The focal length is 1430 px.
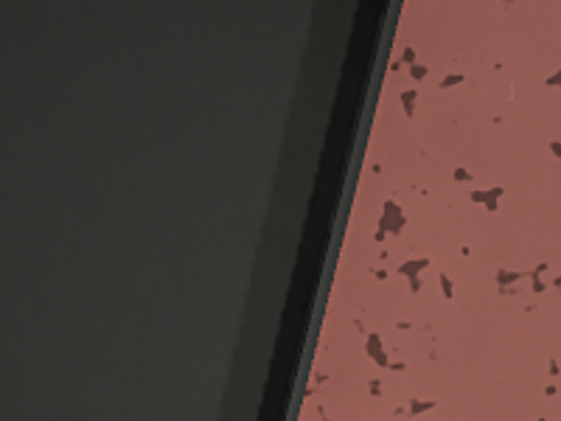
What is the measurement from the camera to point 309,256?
0.343 meters

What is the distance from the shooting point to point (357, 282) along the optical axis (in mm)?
347

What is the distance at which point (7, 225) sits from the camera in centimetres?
34.3

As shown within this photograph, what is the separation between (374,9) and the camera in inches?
12.89
